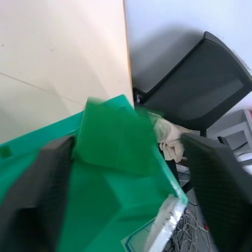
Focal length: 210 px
1. Could you tell me how far apart the green block located at (117, 137) and the spot at (65, 50) really are? Answer in millimetres. Format: JSON
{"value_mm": 287}
2. From where this photo was taken, how far away is the green block located at (117, 137)? Answer in millimetres. Format: JSON
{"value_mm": 110}
3. Estimate the camera's range to the spot at (232, 155). Answer in millimetres. Format: JSON
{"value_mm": 78}
4. Compare the spot at (217, 147) with the spot at (103, 142): which one is closer to the camera? Format: JSON
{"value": "spot at (217, 147)"}
5. As seen in the photo, which lies farther from the camera: the spot at (99, 127) or the spot at (45, 68)? Format: JSON
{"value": "spot at (45, 68)"}
6. how far away is the spot at (65, 50) from the camera in this shot
Answer in millimetres. Format: JSON
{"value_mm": 343}
7. Distance of the spot at (84, 65) relative to the spot at (45, 68)? Answer in millimetres. Format: JSON
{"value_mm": 79}
8. Can you tell how far the spot at (84, 65) is from the camera? Answer in millimetres. Format: JSON
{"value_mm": 361}
